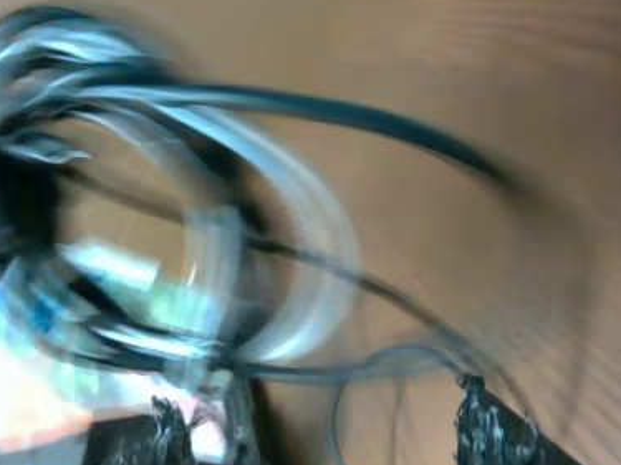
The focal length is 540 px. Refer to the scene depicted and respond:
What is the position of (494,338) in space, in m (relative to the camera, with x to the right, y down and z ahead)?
(0.108, 0.062, 0.313)

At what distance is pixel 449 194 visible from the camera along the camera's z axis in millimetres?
411

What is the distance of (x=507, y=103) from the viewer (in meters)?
0.385

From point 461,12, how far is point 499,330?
1.054ft

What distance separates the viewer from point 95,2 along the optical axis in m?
0.802

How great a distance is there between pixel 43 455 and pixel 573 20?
0.489m

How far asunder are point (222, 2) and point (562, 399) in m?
0.776

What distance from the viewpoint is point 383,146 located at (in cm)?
54.7

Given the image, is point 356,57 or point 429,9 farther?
point 356,57

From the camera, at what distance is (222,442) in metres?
0.543

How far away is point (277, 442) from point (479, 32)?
1.365 ft

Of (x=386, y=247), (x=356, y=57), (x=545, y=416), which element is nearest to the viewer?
(x=545, y=416)

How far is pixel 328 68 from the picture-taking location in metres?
0.826

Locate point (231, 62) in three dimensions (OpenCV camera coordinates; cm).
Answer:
(-12.8, -27.5, 87.4)

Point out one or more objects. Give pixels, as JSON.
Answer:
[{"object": "thin cable", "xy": [338, 434]}]

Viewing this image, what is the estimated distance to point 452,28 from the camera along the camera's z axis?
1.654 ft

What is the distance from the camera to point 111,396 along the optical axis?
1.025 m

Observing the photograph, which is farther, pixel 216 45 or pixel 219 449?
pixel 216 45
